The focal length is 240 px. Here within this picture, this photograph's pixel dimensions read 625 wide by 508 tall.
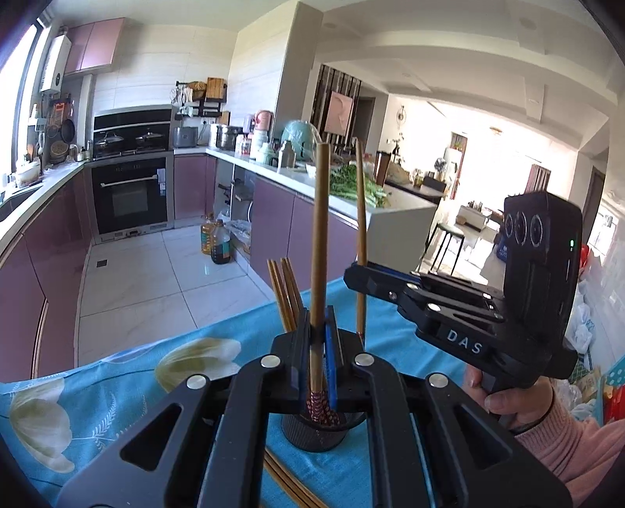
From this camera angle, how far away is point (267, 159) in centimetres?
139.1

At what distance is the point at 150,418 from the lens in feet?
0.148

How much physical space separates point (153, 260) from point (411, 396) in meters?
2.059

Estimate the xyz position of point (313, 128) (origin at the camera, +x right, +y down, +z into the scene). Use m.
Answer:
(-0.006, -0.919, 1.629)

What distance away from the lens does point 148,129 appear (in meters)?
1.718

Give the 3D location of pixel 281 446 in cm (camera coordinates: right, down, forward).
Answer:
(-3.9, 22.6, 21.0)

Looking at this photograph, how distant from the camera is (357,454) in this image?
0.210 meters

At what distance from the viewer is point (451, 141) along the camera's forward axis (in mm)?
4960

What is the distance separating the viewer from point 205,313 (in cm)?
131.8

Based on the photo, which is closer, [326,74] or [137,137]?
[137,137]

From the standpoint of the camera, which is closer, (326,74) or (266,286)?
(266,286)

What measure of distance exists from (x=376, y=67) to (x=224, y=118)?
2546mm

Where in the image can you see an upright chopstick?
(319,250)

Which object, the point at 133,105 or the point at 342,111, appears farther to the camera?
the point at 342,111

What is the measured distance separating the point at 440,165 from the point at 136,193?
594.8cm

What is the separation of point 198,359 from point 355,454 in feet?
0.801

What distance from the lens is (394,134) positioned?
168.70 inches

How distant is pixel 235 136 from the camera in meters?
1.826
